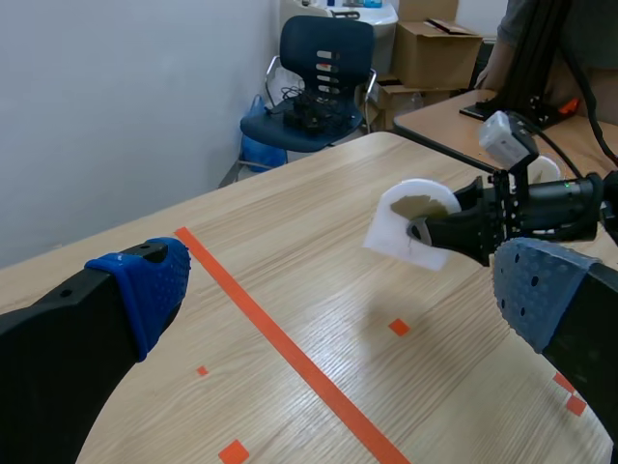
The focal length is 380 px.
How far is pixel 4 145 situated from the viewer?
3.127 ft

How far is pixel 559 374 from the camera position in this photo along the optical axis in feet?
1.236

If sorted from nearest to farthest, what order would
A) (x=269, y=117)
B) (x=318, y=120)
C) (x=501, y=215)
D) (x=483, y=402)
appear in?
(x=501, y=215) → (x=483, y=402) → (x=318, y=120) → (x=269, y=117)

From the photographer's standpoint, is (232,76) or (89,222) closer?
(89,222)

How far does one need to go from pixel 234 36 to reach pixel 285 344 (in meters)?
1.553

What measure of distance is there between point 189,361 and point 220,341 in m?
0.036

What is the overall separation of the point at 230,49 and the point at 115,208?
0.812 m

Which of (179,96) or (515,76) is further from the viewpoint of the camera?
(179,96)

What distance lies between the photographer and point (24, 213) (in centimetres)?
104.5

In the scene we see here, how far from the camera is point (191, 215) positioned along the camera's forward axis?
1.853 feet

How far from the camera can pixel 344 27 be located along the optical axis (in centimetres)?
156.0

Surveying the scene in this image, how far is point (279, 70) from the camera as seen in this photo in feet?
5.994

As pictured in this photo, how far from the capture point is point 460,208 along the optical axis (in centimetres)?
36.7

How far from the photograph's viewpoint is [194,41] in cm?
139.2

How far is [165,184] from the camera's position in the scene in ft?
4.907

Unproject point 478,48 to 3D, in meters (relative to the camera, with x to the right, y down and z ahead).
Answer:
(0.867, -0.996, 1.963)

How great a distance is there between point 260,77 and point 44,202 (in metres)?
1.133

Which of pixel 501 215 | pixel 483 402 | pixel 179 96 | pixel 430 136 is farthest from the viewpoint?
pixel 179 96

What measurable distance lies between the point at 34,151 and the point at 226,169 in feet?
2.893

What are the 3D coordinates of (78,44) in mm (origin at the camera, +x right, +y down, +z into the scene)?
(-642, -535, 1032)

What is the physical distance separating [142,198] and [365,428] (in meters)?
1.311

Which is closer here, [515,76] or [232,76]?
[515,76]

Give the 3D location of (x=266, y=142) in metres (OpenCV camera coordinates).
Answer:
(-0.191, -0.410, 1.605)
